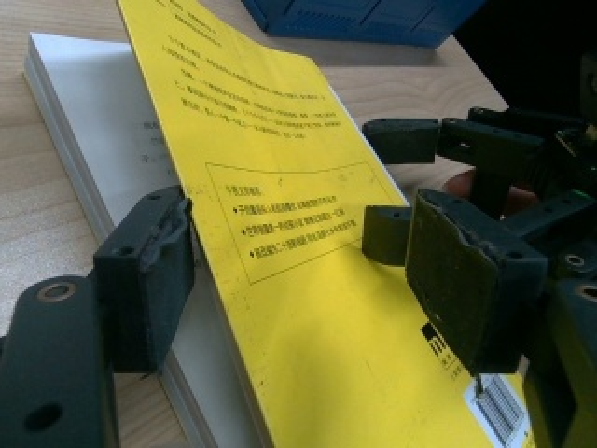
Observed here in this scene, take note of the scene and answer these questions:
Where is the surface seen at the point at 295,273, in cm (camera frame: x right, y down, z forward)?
(-0.1, 1.7, 13.6)

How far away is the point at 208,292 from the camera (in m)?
0.110

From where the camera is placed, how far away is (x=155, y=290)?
0.243 ft

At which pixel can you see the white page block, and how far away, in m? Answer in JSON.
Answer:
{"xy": [99, 140], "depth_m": 0.124}

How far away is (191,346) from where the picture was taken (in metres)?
0.112

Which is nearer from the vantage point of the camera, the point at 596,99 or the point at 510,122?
the point at 596,99

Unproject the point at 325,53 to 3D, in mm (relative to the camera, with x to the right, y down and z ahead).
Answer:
(18, -115, 273)

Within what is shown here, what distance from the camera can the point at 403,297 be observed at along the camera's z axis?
16.8cm

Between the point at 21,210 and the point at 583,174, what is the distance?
20.6 cm

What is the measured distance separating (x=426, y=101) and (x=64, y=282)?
32.2 centimetres

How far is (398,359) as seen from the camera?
14.6 centimetres

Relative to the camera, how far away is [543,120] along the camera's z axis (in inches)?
8.36

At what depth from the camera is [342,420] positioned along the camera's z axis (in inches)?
4.62

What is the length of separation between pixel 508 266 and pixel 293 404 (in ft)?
0.217

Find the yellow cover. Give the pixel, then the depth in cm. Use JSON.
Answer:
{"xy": [282, 187], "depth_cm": 15.4}

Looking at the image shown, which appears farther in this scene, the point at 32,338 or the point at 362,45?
the point at 362,45

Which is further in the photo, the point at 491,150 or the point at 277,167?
the point at 491,150

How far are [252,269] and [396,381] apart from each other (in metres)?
0.065

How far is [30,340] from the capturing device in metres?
0.058
